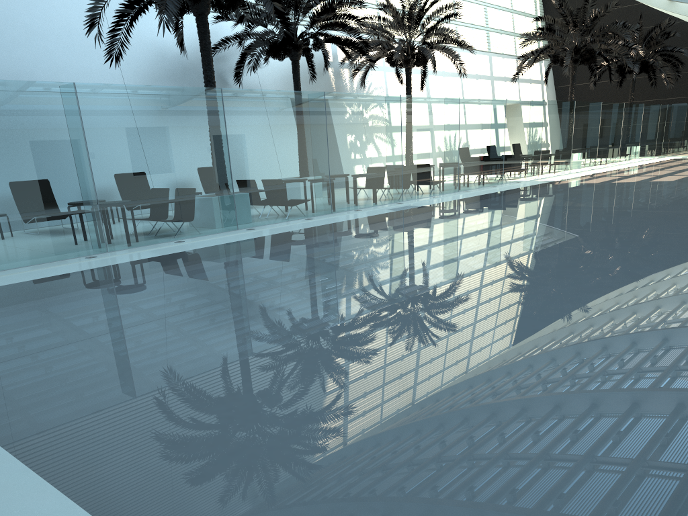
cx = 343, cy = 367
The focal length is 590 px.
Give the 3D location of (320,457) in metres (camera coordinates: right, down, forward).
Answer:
(-0.12, 0.47, 3.07)

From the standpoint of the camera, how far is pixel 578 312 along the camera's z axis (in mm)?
5270

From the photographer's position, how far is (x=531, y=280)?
6.55 m

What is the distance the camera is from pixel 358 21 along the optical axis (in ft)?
58.4

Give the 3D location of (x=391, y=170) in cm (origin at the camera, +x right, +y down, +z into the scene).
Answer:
(124, -511, 1528)

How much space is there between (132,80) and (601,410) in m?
17.3

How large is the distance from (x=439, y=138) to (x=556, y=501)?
622 inches

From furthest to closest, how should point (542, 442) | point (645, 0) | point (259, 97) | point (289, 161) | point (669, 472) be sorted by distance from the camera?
point (645, 0) > point (289, 161) > point (259, 97) > point (542, 442) > point (669, 472)

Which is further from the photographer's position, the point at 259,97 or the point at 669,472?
the point at 259,97

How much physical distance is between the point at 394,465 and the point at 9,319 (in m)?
5.12

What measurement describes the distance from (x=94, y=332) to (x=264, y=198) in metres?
7.54

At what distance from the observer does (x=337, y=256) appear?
343 inches

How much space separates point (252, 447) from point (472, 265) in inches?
201

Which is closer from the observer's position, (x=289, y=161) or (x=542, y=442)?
(x=542, y=442)

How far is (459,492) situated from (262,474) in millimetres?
973

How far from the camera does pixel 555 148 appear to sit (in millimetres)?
22297

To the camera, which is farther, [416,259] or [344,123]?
[344,123]

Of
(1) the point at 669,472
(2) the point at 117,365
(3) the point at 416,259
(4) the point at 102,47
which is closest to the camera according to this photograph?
(1) the point at 669,472

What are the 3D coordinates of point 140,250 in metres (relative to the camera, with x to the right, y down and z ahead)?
(-3.50, -2.00, 10.08)

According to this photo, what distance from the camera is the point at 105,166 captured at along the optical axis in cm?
974

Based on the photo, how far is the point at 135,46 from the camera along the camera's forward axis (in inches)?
654

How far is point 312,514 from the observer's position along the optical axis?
2585mm

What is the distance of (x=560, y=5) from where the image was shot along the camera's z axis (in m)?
22.7
